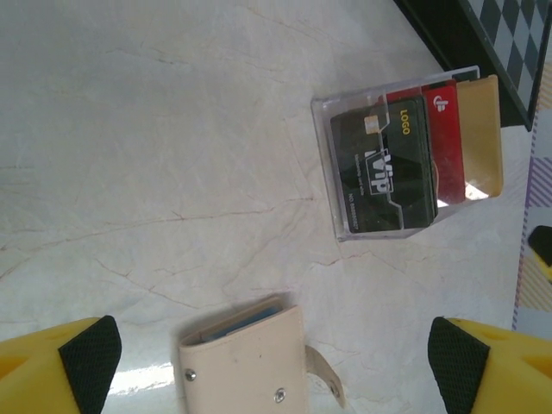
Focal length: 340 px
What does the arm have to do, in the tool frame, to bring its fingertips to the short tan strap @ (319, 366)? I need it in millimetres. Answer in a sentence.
In the end effector's own frame, reaching the short tan strap @ (319, 366) takes a move of 32 millimetres to the right, 123 millimetres down and 88 millimetres forward.
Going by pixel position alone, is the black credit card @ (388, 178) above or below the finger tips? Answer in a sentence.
The black credit card @ (388, 178) appears above the finger tips in the picture.
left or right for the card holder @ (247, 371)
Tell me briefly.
From what I can see, left.
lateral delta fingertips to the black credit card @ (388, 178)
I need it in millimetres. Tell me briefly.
Close to 77 millimetres to the right.
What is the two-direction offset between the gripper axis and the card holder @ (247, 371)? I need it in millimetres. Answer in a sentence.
To center the card holder @ (247, 371) on the tool axis, the gripper moves 14 millimetres to the left and 96 millimetres down.
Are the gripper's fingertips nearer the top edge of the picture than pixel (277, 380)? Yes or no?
Yes.
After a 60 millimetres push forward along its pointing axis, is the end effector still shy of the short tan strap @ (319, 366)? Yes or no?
yes
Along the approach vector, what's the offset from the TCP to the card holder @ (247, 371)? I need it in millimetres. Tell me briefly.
Roughly 64 millimetres.
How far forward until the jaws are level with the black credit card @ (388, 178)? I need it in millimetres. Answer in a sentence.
The black credit card @ (388, 178) is 142 millimetres ahead.
